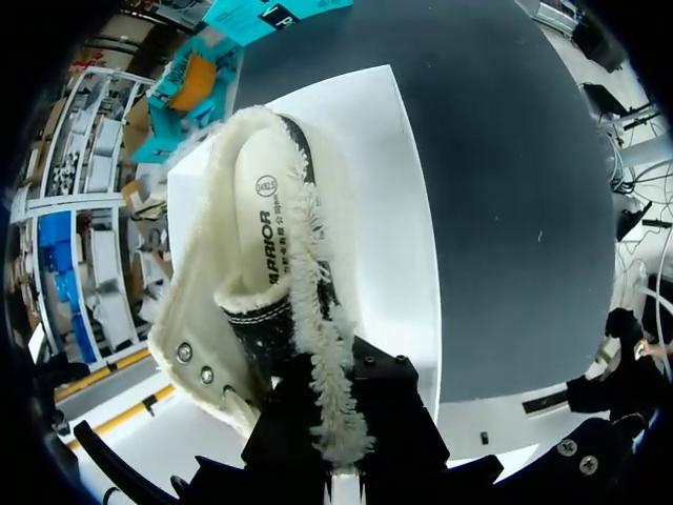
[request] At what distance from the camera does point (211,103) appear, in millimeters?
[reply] Around 1116 mm.
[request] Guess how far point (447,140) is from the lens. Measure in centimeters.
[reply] Around 23.6 cm.
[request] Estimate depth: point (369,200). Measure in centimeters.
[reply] Around 27.5 cm.
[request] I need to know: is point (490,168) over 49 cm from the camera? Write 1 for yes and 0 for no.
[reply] 0
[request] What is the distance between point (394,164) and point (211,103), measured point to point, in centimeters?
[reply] Around 167.6 cm.
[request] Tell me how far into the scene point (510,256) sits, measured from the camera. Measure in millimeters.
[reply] Around 229 mm.
